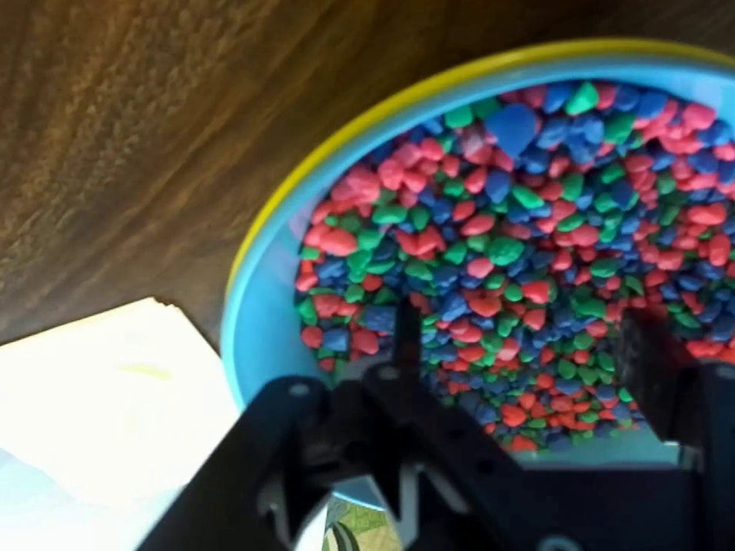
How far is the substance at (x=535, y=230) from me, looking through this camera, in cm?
15.8 cm from the camera.
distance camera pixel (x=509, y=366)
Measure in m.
0.195 m or so.
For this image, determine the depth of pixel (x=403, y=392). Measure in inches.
That's 4.5 in.
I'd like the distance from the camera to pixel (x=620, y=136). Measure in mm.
Estimated at 131 mm.
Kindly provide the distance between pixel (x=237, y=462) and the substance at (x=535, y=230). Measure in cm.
Roughly 10.4 cm in a straight line.
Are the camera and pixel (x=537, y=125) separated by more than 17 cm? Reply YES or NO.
NO.
